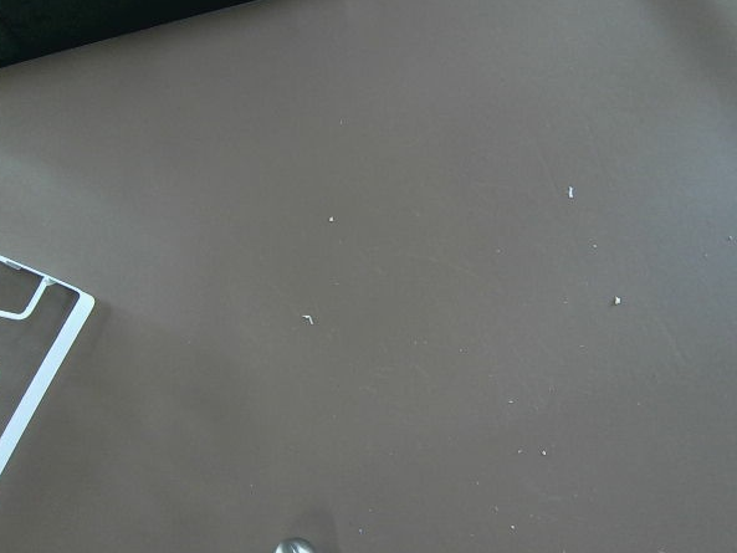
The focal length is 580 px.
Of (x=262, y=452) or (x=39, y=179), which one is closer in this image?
(x=262, y=452)

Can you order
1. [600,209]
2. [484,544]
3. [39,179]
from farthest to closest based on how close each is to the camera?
[39,179] → [600,209] → [484,544]

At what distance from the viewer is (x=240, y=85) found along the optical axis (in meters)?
0.387

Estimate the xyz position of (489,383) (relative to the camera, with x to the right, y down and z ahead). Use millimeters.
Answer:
(67, 59, 319)

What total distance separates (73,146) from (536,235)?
299 mm

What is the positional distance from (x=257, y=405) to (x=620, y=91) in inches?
11.78

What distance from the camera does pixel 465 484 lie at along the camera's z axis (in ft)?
0.996

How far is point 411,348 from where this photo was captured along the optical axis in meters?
0.327

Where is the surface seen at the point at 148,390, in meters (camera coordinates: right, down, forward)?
(-0.124, 0.064, 0.328)

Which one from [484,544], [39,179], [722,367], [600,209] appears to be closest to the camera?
[484,544]

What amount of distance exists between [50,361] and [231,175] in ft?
0.492

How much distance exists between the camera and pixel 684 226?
0.341 meters

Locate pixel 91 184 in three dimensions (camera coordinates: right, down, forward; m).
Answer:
(-0.175, -0.058, 0.369)

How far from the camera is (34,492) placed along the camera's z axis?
1.030 feet

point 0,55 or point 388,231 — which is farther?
point 0,55

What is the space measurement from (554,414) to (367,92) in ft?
0.758

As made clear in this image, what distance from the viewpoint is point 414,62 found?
1.264 ft

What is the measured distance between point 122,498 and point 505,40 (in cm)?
36.4

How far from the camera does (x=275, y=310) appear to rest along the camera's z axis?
33.8 centimetres

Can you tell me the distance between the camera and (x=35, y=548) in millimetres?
305

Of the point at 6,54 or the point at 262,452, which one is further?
the point at 6,54

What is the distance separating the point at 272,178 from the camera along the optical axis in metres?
0.364

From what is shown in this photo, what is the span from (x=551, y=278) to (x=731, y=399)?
0.115m
